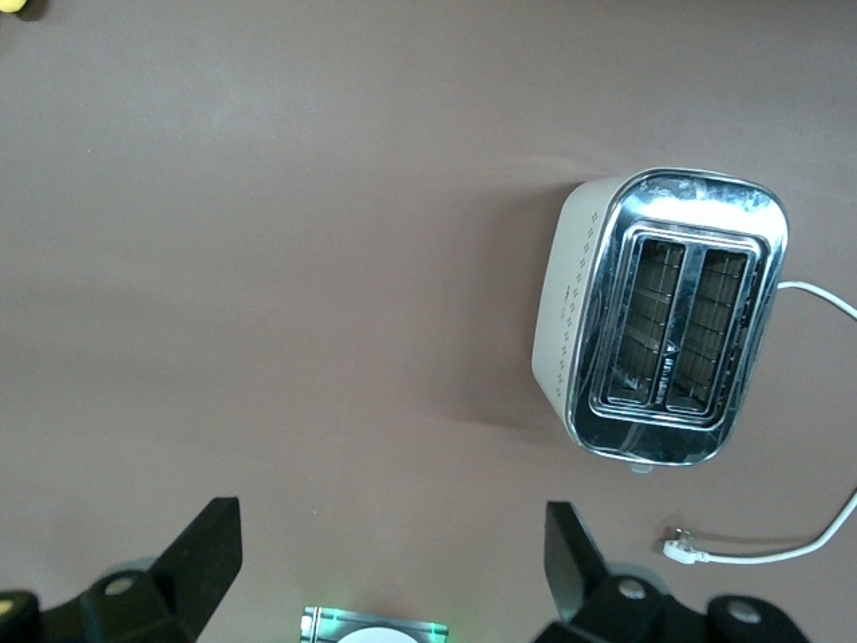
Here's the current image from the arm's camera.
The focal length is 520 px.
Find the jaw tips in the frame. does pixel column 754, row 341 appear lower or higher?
Higher
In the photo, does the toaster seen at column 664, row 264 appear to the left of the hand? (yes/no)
No
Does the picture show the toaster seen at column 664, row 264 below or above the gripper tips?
Above
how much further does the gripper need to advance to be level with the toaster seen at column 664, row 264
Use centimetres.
28.7 cm
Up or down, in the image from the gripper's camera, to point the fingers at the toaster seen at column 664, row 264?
Up
